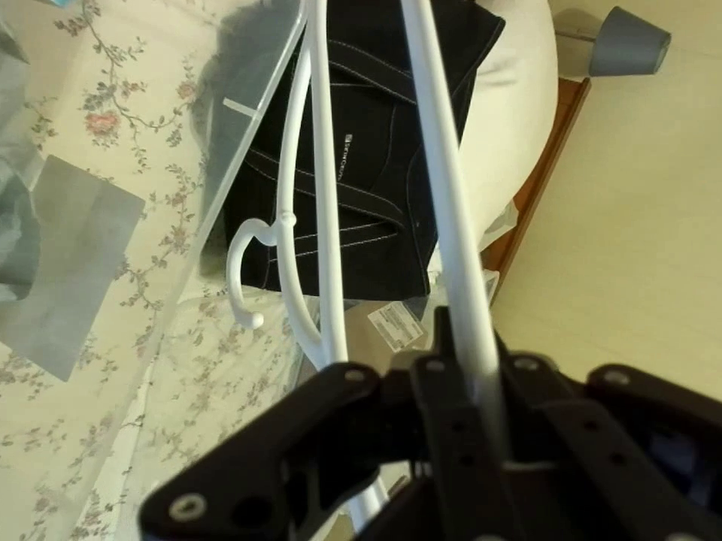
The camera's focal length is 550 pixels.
| lens-to-pixel (699, 202) distance | 166cm |
| pixel (687, 143) observed depth | 168cm |
| closer: pixel (254, 49) or pixel (121, 134) | Pixel (121, 134) |
| pixel (514, 266) distance from lens | 192cm |
| pixel (388, 515) depth (from camera) | 9cm |
